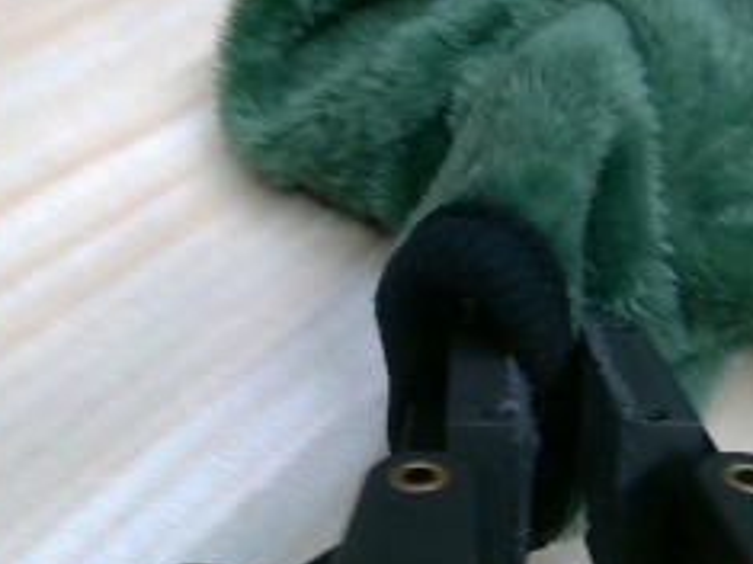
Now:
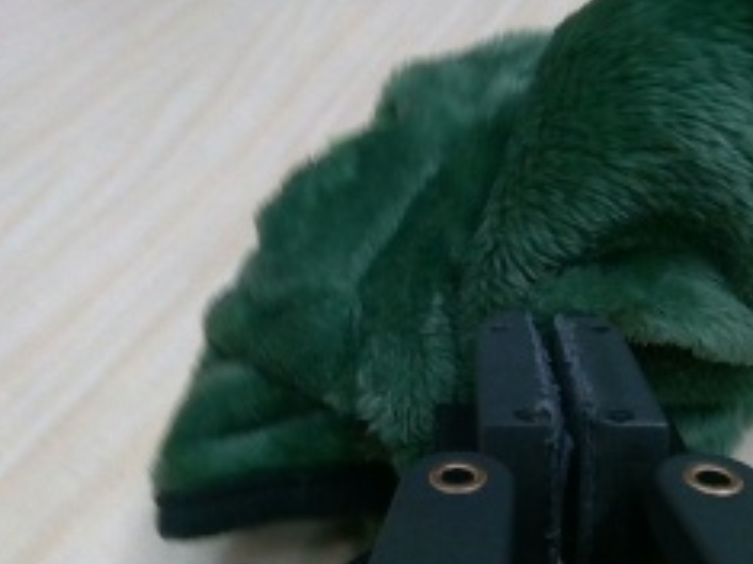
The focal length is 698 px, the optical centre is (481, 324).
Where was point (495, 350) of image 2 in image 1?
on the gripper
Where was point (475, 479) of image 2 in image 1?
on the gripper
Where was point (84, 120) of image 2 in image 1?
out of view
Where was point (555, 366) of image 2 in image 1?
on the gripper
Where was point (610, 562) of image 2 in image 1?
on the gripper
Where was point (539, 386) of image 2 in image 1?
on the gripper
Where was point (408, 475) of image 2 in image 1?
on the gripper
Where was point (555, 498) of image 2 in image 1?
on the gripper
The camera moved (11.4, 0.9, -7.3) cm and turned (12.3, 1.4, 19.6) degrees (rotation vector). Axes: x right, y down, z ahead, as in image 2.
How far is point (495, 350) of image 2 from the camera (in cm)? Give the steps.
Match in image 1: it moves with the camera, so can't triangulate
Estimated depth ≈ 9.4 cm
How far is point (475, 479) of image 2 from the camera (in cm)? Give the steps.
Match in image 1: it moves with the camera, so can't triangulate
Estimated depth ≈ 7.2 cm
